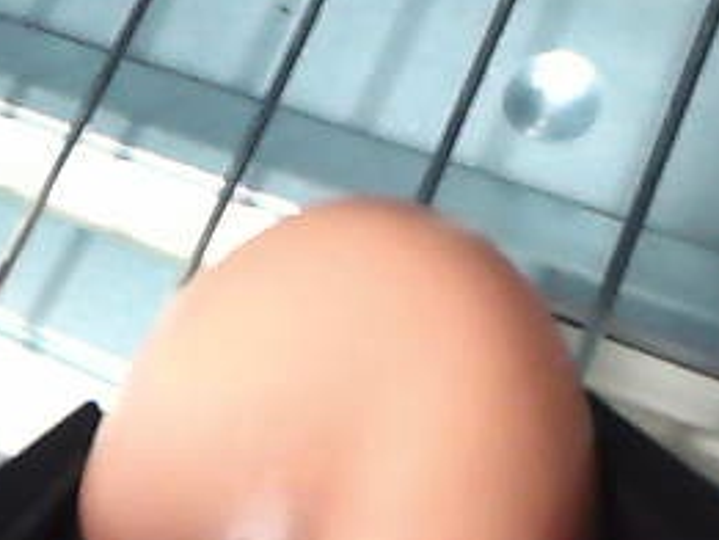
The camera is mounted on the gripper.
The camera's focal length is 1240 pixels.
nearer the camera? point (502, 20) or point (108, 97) point (502, 20)
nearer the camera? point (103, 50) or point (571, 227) point (571, 227)
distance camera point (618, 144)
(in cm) 19.7
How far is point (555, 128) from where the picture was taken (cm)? 20.0
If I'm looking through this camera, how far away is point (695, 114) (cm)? 19.9
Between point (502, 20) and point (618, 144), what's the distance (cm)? 3.1
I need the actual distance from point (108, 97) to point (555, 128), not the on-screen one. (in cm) 7.4
